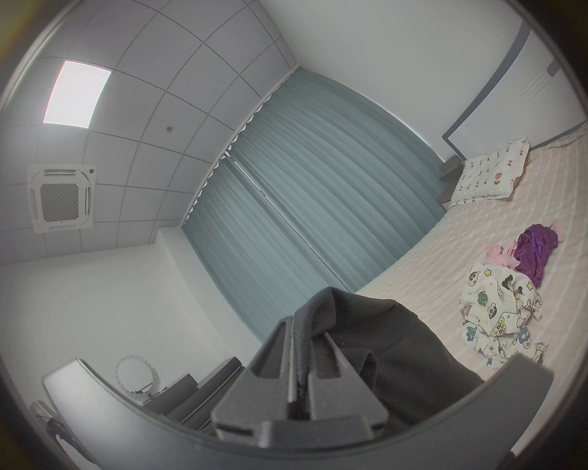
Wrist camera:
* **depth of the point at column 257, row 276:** 2.07 meters
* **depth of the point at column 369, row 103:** 1.36 meters
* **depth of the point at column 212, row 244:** 2.34 meters
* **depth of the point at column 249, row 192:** 2.00 meters
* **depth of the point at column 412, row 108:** 0.95 meters
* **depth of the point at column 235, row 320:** 2.17 meters
